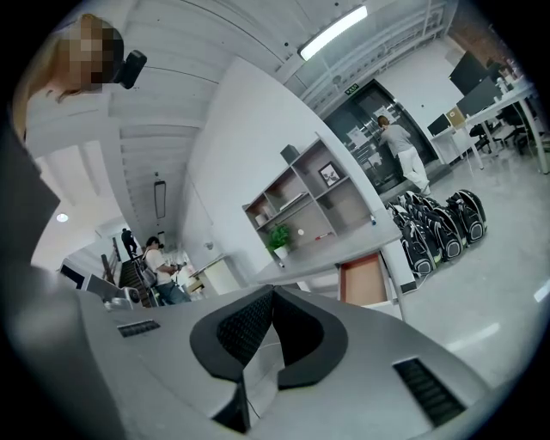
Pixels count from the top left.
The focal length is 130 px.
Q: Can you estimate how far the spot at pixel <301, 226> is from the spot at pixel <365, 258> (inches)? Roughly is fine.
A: Just about 24in.
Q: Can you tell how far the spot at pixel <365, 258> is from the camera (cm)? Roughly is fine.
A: Roughly 51cm.
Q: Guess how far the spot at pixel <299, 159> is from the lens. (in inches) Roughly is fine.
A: The depth is 31in.
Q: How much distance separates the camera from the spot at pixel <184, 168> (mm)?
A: It's 2124mm away.
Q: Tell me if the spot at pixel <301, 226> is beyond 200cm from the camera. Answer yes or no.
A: No
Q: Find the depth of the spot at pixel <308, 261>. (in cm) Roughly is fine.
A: Roughly 67cm.
